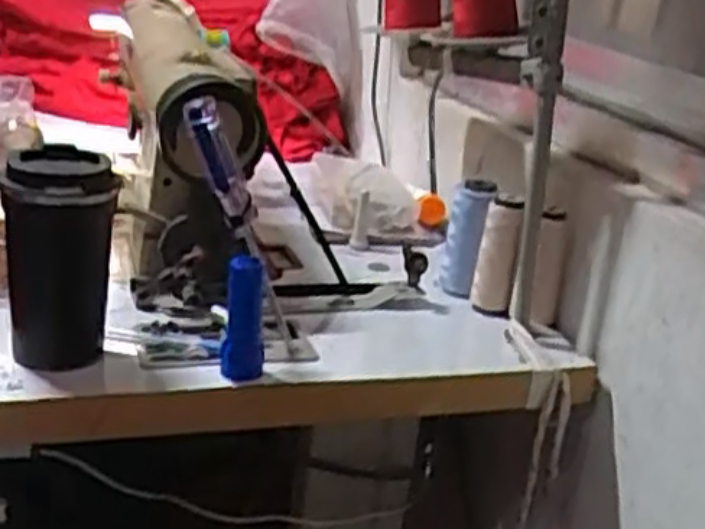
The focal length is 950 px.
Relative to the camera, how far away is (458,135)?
3.880 feet

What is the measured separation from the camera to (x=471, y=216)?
96.0cm

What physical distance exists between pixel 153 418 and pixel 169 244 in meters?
0.222

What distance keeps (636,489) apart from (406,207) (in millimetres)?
436

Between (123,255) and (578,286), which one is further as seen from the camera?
(123,255)

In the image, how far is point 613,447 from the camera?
0.867 metres

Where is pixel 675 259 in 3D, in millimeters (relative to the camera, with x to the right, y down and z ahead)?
(266, -4, 778)

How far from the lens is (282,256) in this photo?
41.13 inches

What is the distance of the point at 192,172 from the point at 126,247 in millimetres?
222

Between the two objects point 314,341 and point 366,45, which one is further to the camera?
point 366,45

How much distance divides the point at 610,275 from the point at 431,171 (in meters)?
0.543

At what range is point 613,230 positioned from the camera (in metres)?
0.845

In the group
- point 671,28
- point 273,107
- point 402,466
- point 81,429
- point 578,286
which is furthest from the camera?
point 273,107

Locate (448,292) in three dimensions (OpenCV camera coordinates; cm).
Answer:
(10.0, 2.9, 98.4)

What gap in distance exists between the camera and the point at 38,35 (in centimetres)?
146.8

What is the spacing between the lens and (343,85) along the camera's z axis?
1.511 metres

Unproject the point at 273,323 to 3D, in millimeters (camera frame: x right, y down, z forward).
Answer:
(-71, 53, 851)

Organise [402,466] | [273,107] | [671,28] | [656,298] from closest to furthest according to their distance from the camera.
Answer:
[656,298], [402,466], [671,28], [273,107]

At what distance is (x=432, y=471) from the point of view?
1.037 m

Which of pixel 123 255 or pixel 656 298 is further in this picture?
pixel 123 255

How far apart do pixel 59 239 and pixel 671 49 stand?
0.831 metres

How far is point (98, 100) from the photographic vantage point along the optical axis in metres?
1.401

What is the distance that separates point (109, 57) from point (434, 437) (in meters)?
0.728
